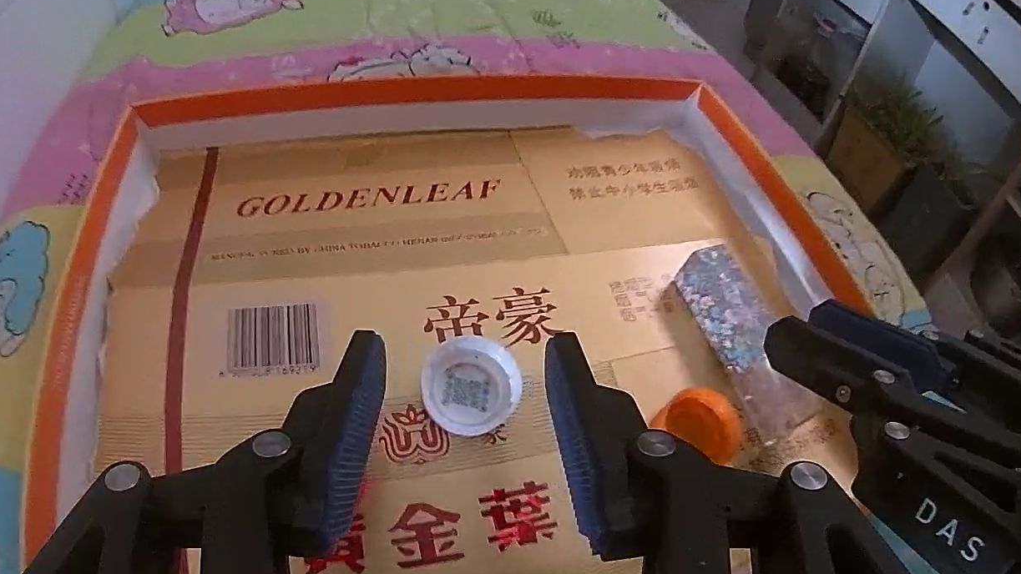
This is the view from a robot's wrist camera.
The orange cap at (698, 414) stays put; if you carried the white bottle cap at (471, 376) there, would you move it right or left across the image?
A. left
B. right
B

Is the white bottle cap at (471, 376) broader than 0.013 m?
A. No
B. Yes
B

